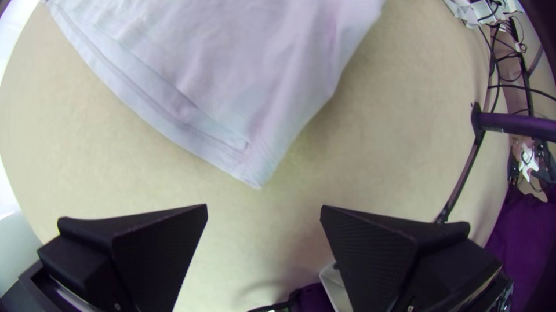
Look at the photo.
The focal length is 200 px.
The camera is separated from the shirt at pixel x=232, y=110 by 139 millimeters.
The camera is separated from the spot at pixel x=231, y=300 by 163 millimeters.
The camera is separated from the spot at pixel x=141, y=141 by 131 millimeters.
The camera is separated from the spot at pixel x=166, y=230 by 62 millimeters.
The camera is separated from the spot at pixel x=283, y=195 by 154 millimeters.
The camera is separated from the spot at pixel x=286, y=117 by 146 millimeters.
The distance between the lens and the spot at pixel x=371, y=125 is 159 millimeters.
